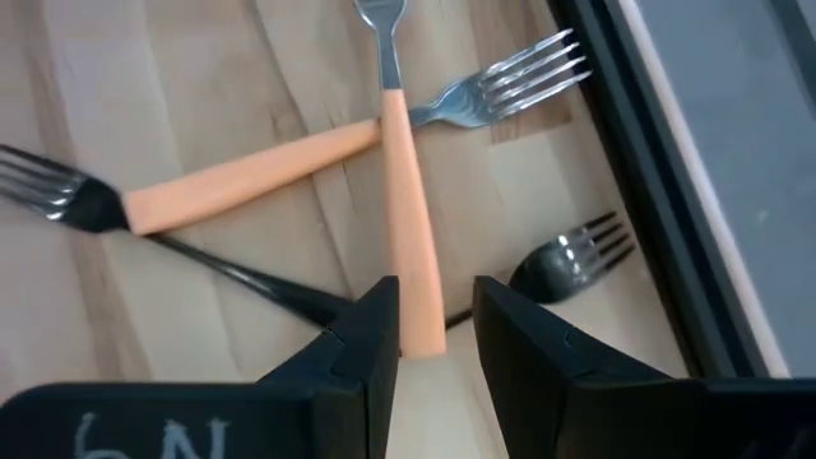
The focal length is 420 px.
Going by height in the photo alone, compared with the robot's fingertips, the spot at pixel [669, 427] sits lower.
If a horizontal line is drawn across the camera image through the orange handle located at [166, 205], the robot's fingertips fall below it.
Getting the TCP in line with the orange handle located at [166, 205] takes 11.0 centimetres left and 0.4 centimetres up.
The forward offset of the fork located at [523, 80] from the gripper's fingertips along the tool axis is 10.8 centimetres.
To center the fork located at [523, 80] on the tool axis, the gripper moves 4.3 centimetres right and 5.2 centimetres up.
